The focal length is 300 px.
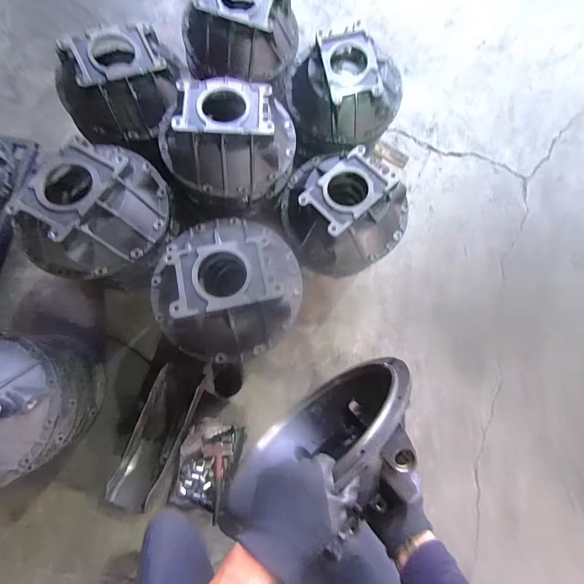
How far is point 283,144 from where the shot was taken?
34.83 inches

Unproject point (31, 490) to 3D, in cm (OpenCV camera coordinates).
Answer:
(-90.7, 69.1, 105.4)

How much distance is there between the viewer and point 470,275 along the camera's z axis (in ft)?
4.174

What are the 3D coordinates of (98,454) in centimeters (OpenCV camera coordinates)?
(-71.1, 59.8, 111.4)

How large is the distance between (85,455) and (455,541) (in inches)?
52.79

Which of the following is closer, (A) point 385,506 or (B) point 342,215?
(A) point 385,506

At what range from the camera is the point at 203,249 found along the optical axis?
71.9 centimetres

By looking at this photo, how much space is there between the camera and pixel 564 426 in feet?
3.722

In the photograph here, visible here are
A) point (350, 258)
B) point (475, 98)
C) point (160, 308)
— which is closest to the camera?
point (160, 308)

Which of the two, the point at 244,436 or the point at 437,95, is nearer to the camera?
the point at 244,436

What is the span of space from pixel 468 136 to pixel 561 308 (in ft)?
2.762

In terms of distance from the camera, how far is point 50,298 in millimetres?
1241

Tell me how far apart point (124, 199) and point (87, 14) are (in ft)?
4.086

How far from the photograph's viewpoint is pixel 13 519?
1.039m

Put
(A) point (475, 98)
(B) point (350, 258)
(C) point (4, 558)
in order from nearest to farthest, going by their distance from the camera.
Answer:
(B) point (350, 258)
(C) point (4, 558)
(A) point (475, 98)

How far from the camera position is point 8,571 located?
104.1cm

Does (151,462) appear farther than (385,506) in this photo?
Yes

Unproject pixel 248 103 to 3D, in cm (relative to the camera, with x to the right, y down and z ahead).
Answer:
(-11.2, -48.7, 78.3)

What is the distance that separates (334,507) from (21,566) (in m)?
1.417

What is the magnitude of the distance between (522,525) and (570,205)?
1.273m

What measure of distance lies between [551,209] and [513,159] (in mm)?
277

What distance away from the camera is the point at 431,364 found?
1.200 metres

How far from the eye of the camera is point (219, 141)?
776mm
